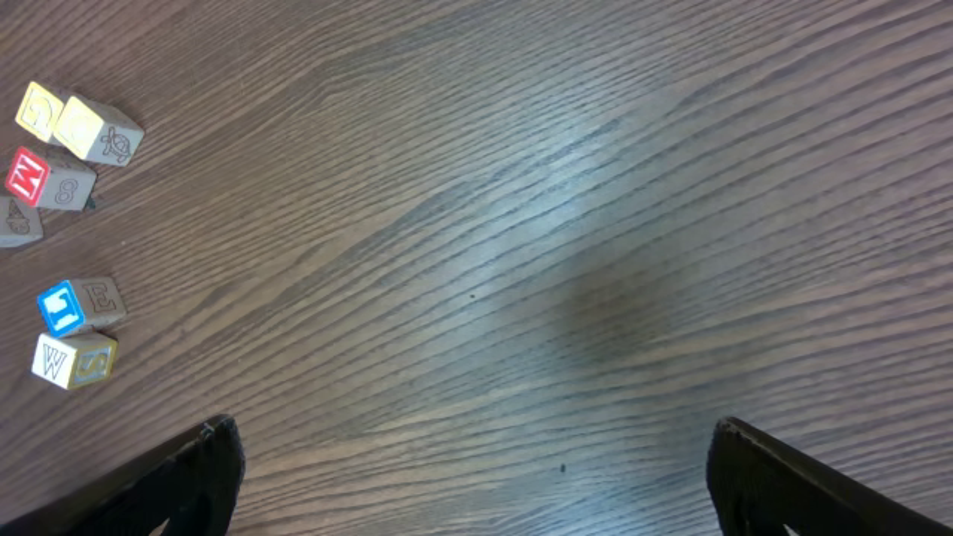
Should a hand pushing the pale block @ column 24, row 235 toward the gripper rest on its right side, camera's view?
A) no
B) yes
A

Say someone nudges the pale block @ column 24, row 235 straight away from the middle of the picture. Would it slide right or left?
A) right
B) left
B

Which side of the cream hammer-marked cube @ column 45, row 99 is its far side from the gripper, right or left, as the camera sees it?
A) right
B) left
B

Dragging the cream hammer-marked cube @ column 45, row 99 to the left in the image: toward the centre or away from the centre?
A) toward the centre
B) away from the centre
B

